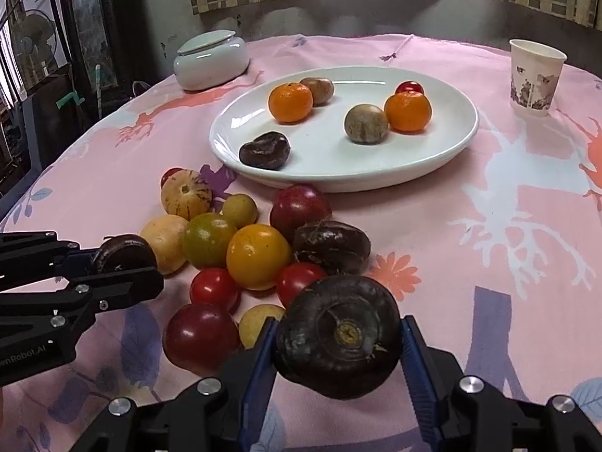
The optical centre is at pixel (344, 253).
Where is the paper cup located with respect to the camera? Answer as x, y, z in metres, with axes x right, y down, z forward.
(0.213, -0.197, 0.265)
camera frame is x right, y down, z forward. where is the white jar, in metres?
(-0.208, -0.304, 0.429)
